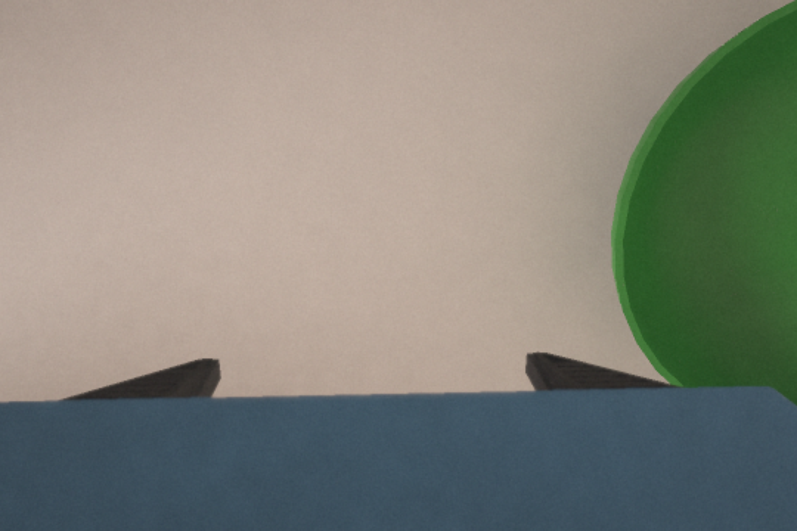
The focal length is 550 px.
### Let me know the depth of the bowl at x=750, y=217. Measure in inches. Roughly is fine. Reply in plain English.
Maybe 10 inches.

### Give the horizontal offset in the image from the fingertips to the bowl. Measure in inches. Roughly is fine. Reply in plain English.
It's 7 inches right.

### In a straight line, how far is pixel x=226, y=279 from the fingertips (inches)? Roughly is fine. Reply in plain English.
My estimate: 6 inches.

### how far ahead of the gripper tips is pixel x=585, y=289 along its axis
Measure in inches. Roughly is fine. Reply in plain English.
Pixel x=585, y=289 is 5 inches ahead.

### What is the remaining forward travel for the fingers to reach pixel x=155, y=311 (inches)? Roughly is fine. Reply in plain English.
6 inches ahead.

